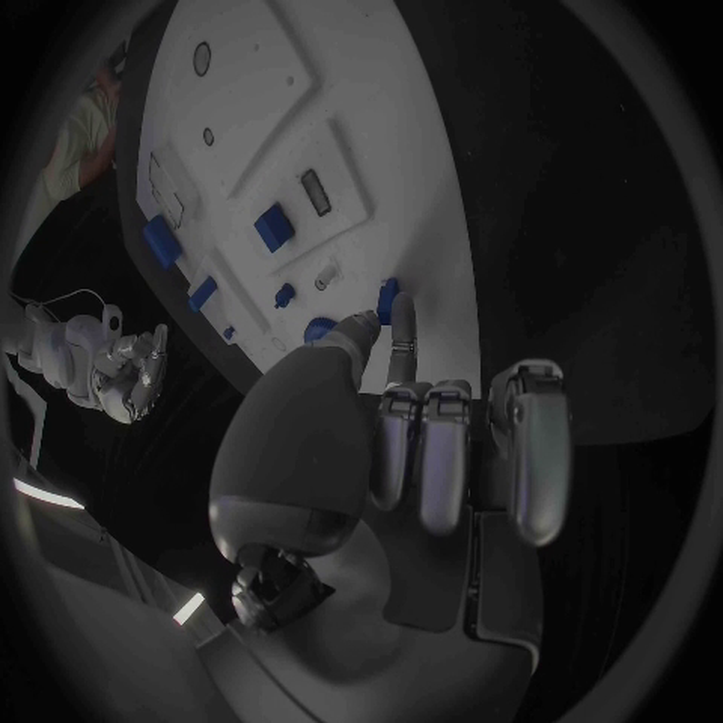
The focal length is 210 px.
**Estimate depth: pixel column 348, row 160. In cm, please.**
Roughly 9.0 centimeters

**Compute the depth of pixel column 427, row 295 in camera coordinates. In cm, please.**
Roughly 13.7 centimeters

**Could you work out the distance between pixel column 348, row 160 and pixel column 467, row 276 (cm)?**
Roughly 9.1 centimeters

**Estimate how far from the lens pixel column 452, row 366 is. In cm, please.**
Roughly 17.2 centimeters

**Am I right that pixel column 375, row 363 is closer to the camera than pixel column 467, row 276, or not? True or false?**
False

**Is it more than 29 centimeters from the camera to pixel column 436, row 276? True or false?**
False

